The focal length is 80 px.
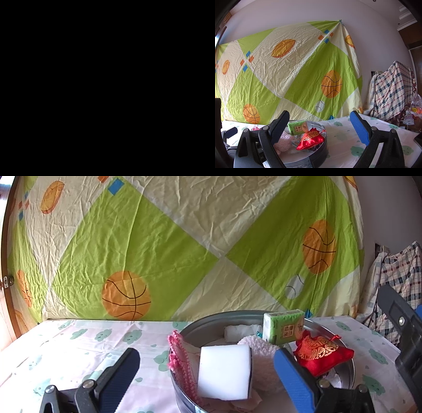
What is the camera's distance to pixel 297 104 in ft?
1.46

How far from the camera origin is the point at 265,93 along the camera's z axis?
1.221 ft

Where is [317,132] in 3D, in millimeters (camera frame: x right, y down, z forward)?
(-6, 135, 221)

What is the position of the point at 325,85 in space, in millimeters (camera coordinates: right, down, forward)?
(34, -20, 464)

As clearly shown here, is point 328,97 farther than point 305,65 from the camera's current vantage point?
Yes

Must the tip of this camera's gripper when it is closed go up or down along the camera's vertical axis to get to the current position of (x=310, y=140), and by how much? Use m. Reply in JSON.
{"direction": "down", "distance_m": 0.099}

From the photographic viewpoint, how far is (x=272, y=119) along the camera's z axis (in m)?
0.41

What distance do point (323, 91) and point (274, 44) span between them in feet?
1.41

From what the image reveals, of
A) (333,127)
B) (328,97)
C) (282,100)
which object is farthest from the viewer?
(328,97)

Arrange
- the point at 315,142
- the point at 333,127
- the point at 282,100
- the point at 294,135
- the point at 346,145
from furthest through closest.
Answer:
1. the point at 282,100
2. the point at 333,127
3. the point at 294,135
4. the point at 346,145
5. the point at 315,142

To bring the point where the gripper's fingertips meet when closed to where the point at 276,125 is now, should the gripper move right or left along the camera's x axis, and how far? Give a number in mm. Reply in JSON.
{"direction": "left", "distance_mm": 49}

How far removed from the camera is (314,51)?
1.425 ft

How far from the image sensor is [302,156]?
6.76 inches

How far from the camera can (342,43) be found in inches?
19.05

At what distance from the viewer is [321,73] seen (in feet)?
1.53

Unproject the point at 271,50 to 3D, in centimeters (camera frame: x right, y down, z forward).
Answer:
(-28.8, -23.2, 37.6)

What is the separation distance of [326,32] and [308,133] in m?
0.60

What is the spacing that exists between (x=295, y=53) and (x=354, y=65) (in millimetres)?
382

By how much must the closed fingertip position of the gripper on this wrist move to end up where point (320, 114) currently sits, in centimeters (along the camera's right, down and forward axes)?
(0.6, 11.7, 33.3)

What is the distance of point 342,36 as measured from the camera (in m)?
0.49

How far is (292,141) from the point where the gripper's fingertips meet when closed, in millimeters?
161

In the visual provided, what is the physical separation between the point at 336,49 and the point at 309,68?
0.23m

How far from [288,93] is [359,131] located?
0.41 metres

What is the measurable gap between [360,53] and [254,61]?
2.518 feet

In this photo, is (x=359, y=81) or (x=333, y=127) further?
(x=359, y=81)

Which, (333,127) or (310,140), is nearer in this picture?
(310,140)

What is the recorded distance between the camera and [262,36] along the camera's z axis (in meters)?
0.35
